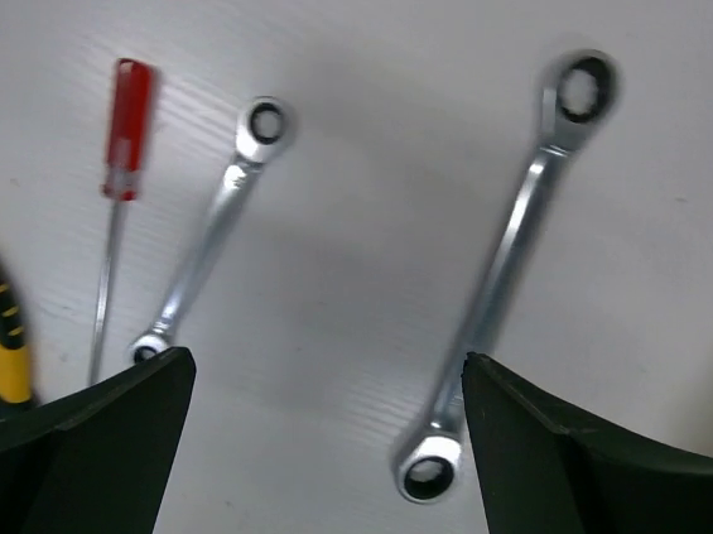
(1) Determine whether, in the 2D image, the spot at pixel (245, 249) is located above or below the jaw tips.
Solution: above
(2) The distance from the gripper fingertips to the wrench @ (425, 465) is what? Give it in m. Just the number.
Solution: 0.147
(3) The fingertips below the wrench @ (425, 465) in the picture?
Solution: no
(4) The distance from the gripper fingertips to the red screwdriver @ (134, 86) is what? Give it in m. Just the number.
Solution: 0.132
